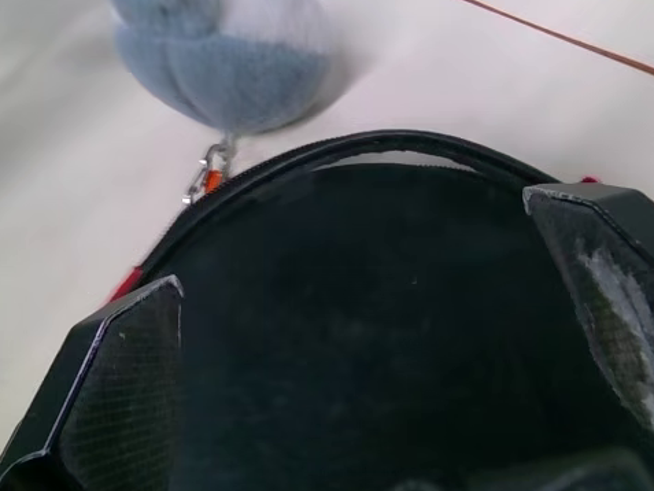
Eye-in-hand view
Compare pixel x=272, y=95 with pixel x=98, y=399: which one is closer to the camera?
pixel x=98, y=399
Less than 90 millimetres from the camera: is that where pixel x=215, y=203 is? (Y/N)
N
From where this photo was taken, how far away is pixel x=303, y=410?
approximately 155 millimetres
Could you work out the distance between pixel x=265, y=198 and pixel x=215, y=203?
approximately 18 millimetres
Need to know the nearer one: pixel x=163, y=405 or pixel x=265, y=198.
pixel x=163, y=405
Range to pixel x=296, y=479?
approximately 145 millimetres
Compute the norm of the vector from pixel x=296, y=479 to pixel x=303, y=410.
approximately 18 millimetres
